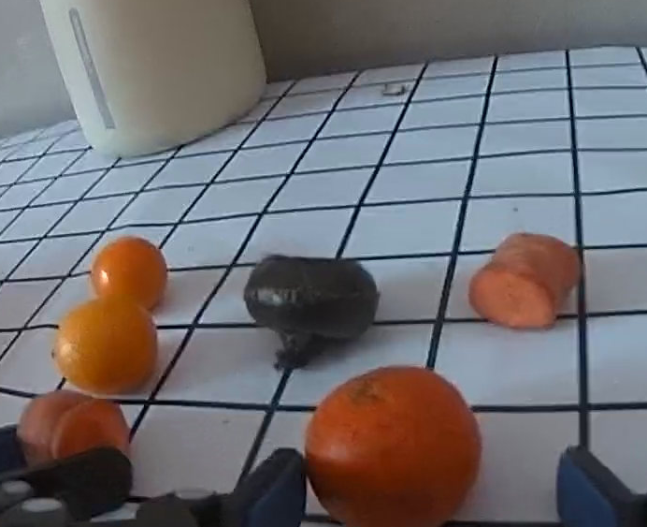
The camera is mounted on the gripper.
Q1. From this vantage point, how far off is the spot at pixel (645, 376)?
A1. About 183 mm from the camera.

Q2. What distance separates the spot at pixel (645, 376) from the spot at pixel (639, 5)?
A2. Close to 328 mm.

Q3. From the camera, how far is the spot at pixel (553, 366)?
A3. 197 mm or so.

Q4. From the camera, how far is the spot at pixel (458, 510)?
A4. 165 mm or so.

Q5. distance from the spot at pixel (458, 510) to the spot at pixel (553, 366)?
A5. It's about 57 mm.

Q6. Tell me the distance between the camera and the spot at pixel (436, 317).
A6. The camera is 231 mm from the spot at pixel (436, 317).

